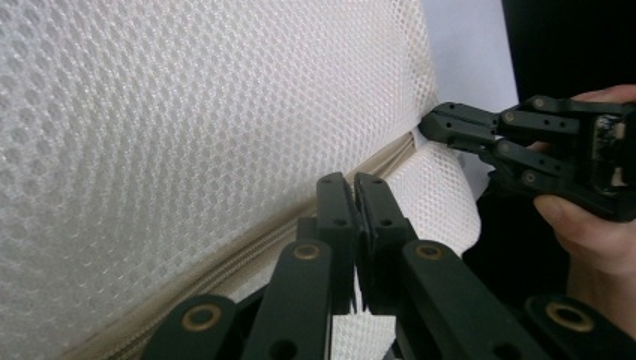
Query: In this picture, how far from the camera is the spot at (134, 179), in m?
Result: About 0.094m from the camera.
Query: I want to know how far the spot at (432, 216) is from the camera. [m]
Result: Its depth is about 0.184m.
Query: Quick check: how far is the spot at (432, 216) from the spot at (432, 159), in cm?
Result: I'd say 3.5cm.
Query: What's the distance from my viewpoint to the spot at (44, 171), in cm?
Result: Approximately 8.0cm.
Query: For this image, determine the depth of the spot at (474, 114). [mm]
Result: Roughly 189mm.
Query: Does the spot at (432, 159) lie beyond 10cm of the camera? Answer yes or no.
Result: yes
